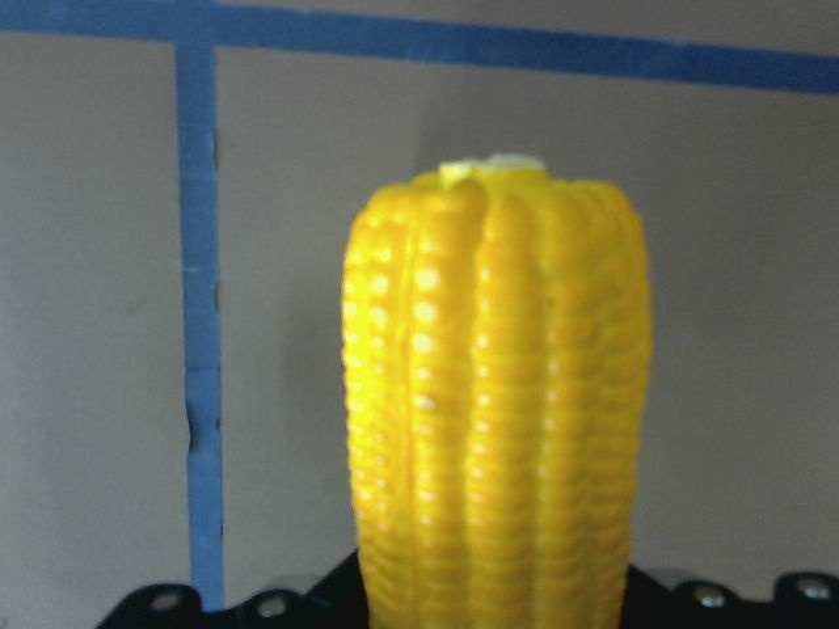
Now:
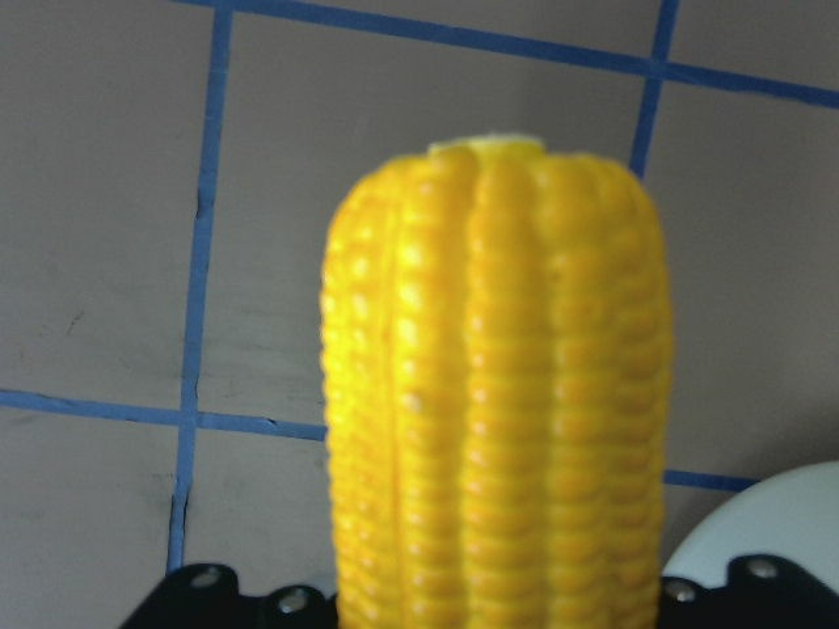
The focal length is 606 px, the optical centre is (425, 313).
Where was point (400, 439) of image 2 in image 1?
moved
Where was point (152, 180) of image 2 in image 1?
[86, 399]
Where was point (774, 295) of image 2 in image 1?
out of view
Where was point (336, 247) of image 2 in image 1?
moved
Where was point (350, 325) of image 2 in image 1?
moved
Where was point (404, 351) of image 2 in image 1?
moved
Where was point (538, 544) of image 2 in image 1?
moved
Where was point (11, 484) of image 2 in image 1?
out of view
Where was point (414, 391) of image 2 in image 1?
moved
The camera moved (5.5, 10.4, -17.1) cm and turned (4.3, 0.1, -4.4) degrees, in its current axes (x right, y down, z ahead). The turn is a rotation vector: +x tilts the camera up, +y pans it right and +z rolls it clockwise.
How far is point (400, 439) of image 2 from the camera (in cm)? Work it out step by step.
Same point in image 1: it moved, so can't triangulate
Depth by eye ≈ 8.2 cm
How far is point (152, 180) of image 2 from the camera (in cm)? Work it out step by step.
Same point in image 1: (86, 399)
Lens distortion: small
Without the rotation = (86, 399) rotated by (-4.3, -0.1, 4.4) degrees = (73, 419)
Parallax in y = 419 − 180 = 239 px
Pixels from centre = 419 − 313 = 106 px
Depth = (focal length × move down − pixels from centre × move ahead) / parallax = (606 × 10.4 − 106 × (-17.1)) / 239 = (6302.4 − (-1812.6)) / 239 = 8115 / 239 = 34.0 cm
